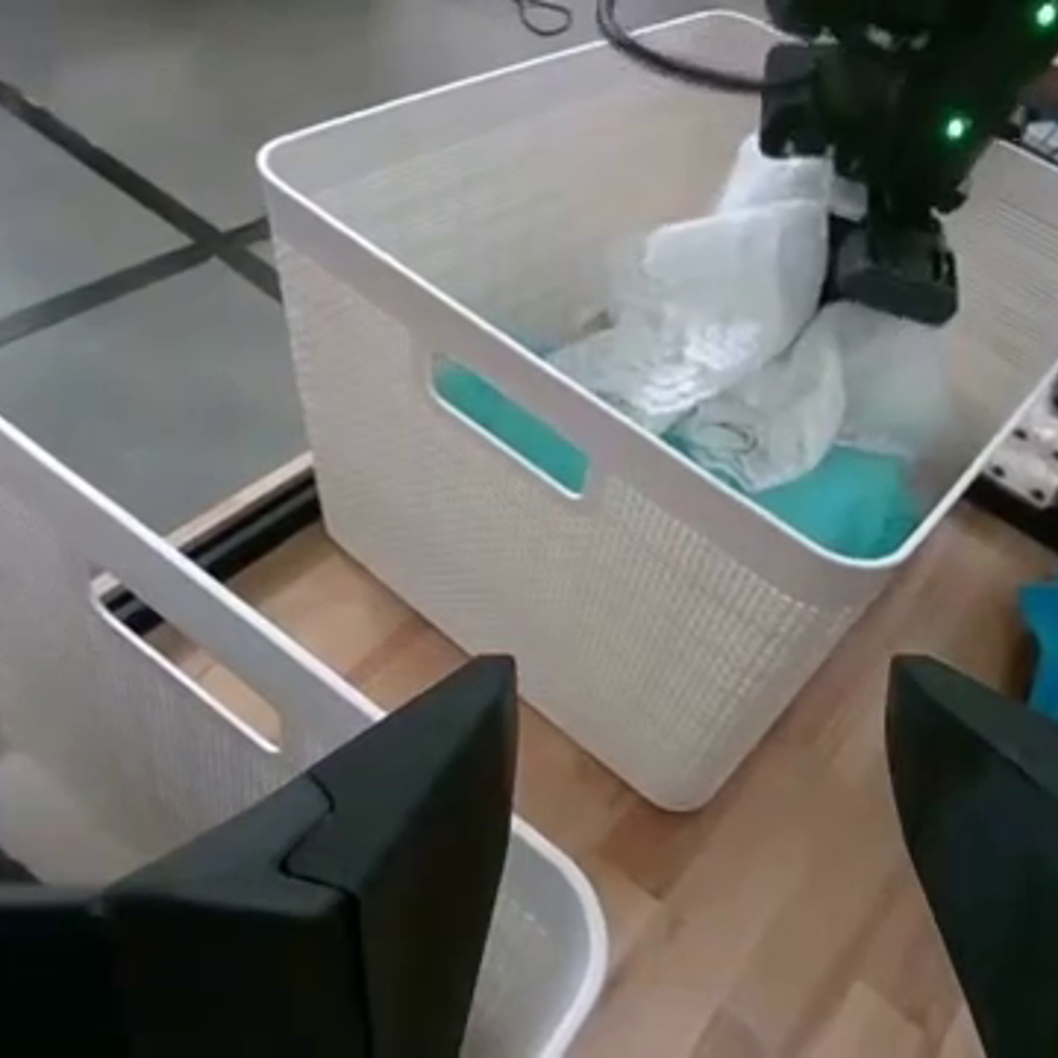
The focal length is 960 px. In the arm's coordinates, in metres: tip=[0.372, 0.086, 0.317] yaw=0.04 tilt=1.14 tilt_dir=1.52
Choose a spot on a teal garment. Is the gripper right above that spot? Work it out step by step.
Teal garment: pixel (844, 504)
Spot straight below the gripper: (576, 1023)
Gap right in the image ≈ 0.143 m
Gap up in the image ≈ 0.287 m
Image right, in the arm's axes = (cos(yaw), sin(yaw)) = (cos(0.04), sin(0.04)) = (0.999, 0.040)
Image up, in the arm's axes = (-sin(yaw), cos(yaw)) = (-0.040, 0.999)
Move = gap right × image right + gap up × image up = 0.143 × (0.999, 0.040) + 0.287 × (-0.040, 0.999) = (0.131, 0.292) m
New position = tip + move = (0.372, 0.086) + (0.131, 0.292) = (0.503, 0.378) m
Length of the move = √(0.131² + 0.292²) = 0.320 m
Lined up (within 0.02 m)? 0.320 ≥ 0.02, so no
